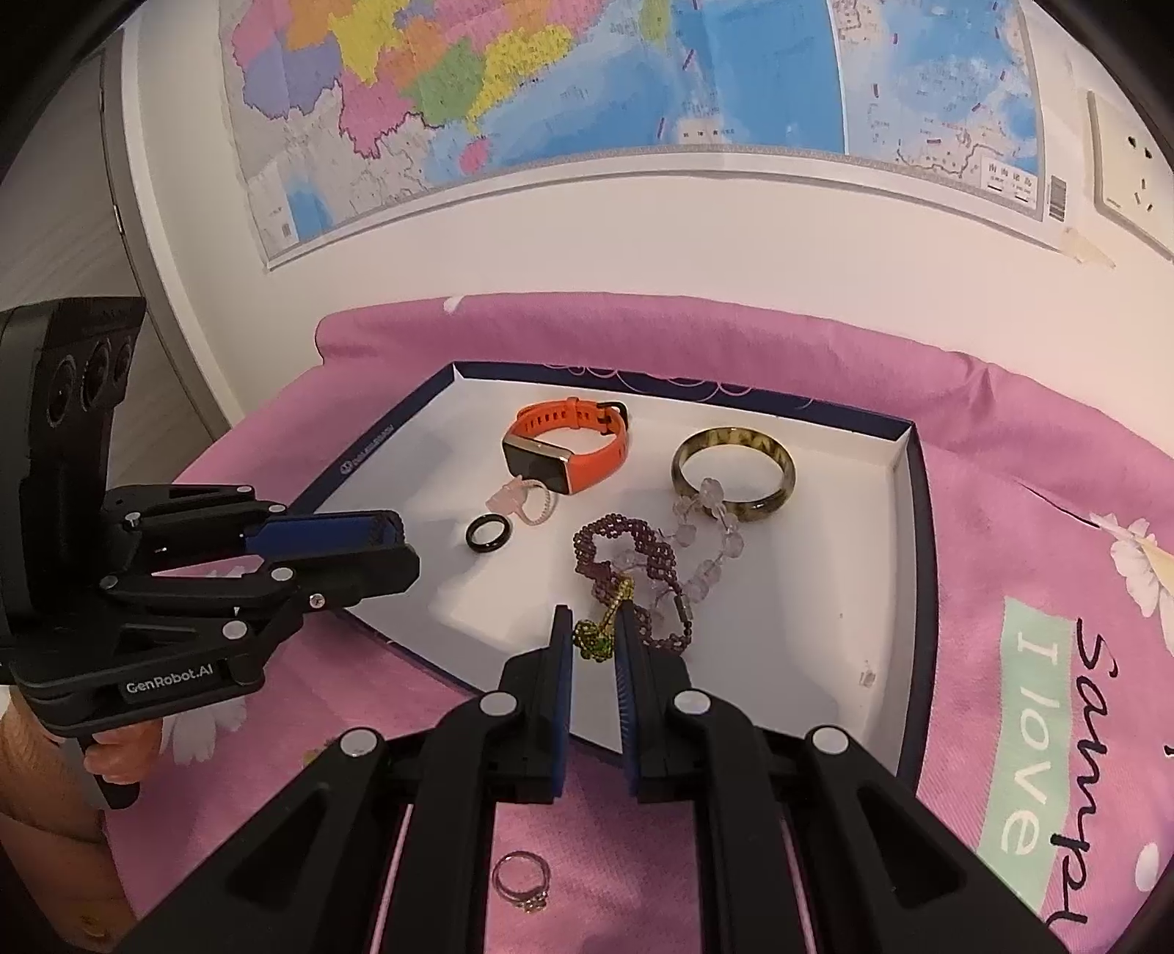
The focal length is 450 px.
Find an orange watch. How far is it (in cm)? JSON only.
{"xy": [569, 472], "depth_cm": 21.4}
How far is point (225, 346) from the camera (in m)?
0.841
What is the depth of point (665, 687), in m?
0.088
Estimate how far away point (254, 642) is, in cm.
8.7
